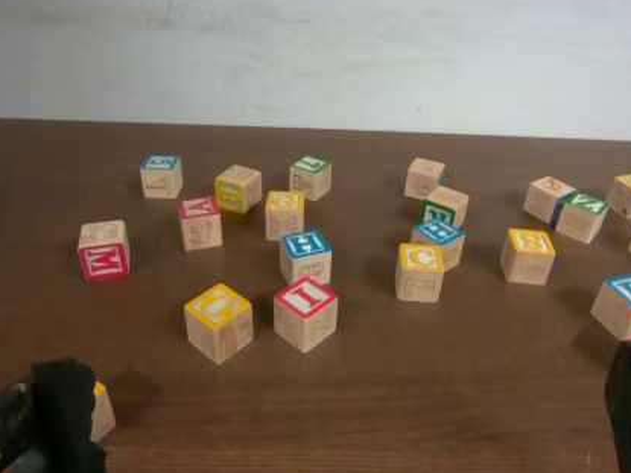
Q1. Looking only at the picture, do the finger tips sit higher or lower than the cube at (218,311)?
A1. lower

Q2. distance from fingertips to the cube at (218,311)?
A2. 21.9 cm

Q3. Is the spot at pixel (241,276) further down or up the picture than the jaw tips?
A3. up

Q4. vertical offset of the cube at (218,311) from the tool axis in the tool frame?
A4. 11.6 cm down

